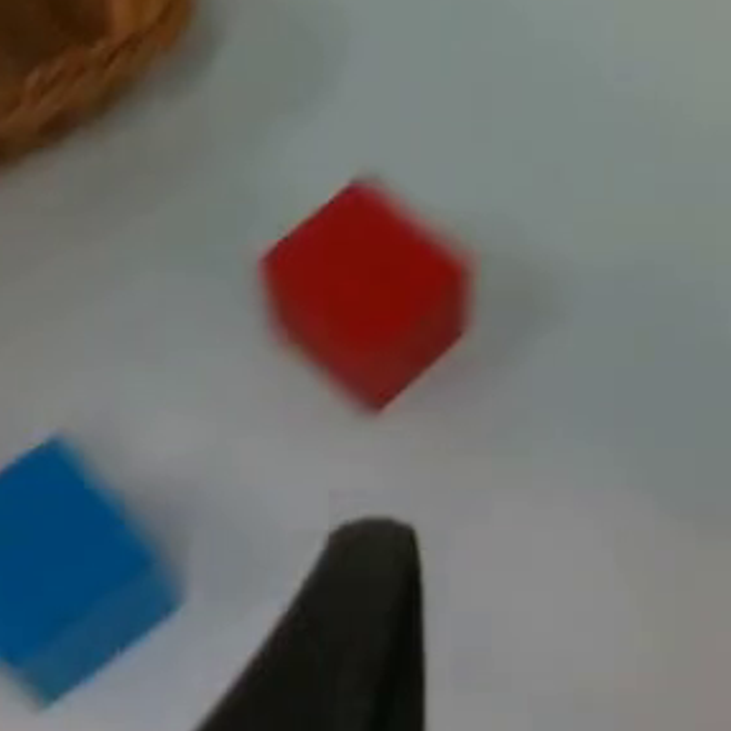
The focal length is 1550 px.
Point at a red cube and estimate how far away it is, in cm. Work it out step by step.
Pixel: (370, 291)
Edge pixels: (301, 224), (434, 357)
Span in the image = sqrt((434 - 301)^2 + (357 - 224)^2) = 188 px
Actual span: about 6.2 cm
Depth = focal length * actual span / span in the image = 1550 * 6.2 / 188 = 51.1 cm
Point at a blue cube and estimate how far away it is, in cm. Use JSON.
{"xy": [42, 556], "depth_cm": 43.0}
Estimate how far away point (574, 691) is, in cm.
46.3
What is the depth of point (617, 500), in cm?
49.8
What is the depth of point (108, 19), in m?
0.570
